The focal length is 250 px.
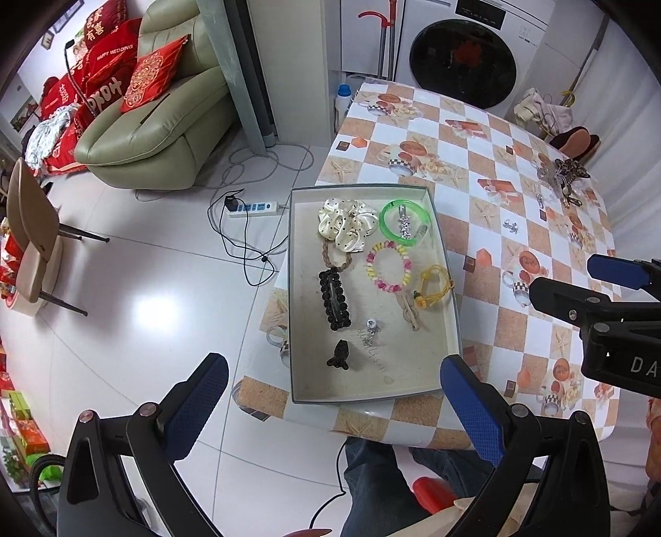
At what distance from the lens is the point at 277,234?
1008 mm

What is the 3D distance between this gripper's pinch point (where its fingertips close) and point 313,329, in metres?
0.198

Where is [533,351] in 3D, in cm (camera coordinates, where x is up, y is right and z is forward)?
(-11.2, 32.5, 30.9)

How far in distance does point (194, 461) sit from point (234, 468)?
0.182 m

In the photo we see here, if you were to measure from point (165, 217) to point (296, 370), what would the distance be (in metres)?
1.186

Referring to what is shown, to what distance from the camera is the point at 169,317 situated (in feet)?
2.996

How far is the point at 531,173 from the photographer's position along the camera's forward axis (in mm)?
414

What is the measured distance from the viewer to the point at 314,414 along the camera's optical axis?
29.3cm

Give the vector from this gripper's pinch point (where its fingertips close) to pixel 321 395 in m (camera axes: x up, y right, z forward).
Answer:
(-0.106, -0.015, 0.167)

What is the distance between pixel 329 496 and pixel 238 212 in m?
1.202

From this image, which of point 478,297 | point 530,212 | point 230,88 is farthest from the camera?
point 230,88

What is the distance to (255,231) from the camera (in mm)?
1012

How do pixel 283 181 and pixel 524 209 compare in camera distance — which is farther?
pixel 283 181

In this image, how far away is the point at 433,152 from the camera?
424 millimetres

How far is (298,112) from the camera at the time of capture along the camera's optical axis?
0.953 meters

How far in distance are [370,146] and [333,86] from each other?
0.732 metres

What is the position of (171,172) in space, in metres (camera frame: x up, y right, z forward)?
(0.445, -0.654, 0.806)

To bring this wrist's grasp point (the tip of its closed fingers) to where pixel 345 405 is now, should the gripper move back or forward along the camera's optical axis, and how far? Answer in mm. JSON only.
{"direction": "forward", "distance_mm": 165}

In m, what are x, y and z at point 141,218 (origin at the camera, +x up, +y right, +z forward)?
(0.345, -1.044, 1.064)

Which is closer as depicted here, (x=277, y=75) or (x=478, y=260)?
(x=478, y=260)

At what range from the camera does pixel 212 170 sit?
44.16 inches

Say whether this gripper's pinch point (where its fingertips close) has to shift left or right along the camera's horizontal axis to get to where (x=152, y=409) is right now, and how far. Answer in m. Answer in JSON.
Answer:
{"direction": "left", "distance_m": 0.061}

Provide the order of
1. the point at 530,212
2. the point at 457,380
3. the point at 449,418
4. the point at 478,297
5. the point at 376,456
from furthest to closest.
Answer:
the point at 376,456, the point at 530,212, the point at 478,297, the point at 449,418, the point at 457,380

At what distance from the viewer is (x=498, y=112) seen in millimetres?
847

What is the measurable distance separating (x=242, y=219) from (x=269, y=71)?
0.660 meters

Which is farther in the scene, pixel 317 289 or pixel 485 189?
pixel 485 189

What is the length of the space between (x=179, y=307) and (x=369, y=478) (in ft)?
3.082
